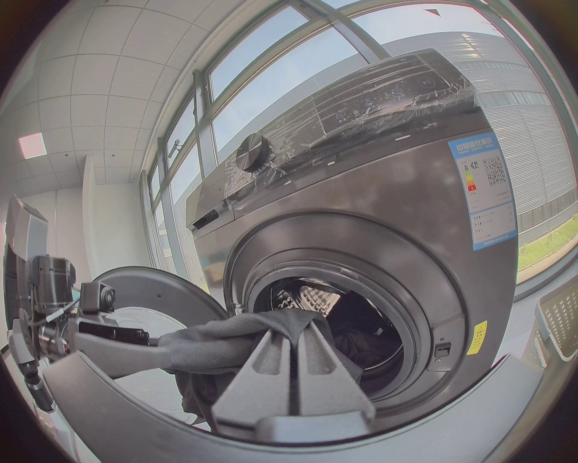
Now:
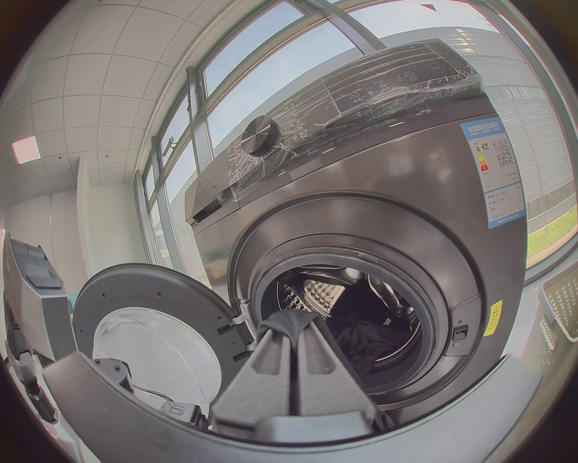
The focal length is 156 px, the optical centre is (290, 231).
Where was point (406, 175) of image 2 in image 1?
[388, 196]
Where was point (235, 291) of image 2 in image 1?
[231, 296]
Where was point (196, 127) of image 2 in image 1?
[201, 131]
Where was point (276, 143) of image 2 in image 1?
[267, 161]
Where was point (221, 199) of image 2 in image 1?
[218, 209]
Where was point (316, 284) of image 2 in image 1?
[312, 291]
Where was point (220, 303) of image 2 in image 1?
[216, 307]
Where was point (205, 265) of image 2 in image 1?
[205, 268]
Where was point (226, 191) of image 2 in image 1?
[223, 202]
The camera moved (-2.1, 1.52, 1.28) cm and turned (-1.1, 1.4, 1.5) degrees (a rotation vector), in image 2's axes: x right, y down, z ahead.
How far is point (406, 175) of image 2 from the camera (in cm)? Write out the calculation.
In image 1: (388, 196)
Lens distortion: too large to triangulate
Estimated depth ≈ 12.8 cm
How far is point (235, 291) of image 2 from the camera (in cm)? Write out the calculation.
In image 1: (231, 296)
Lens distortion: too large to triangulate
Estimated depth ≈ 32.2 cm
